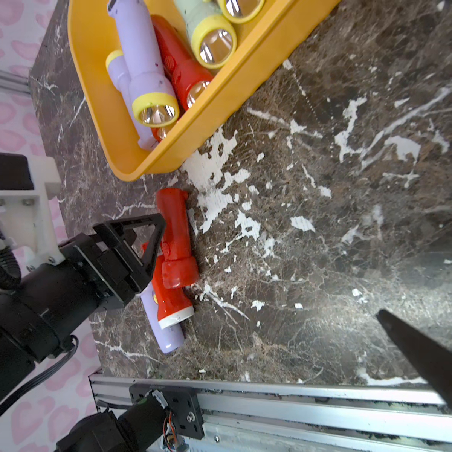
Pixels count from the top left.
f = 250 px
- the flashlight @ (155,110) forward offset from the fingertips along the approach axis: 24.8 centimetres
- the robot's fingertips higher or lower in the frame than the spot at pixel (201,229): Lower
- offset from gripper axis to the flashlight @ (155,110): Left by 12.1 centimetres, up by 6.8 centimetres
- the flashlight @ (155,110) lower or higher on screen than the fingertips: Higher
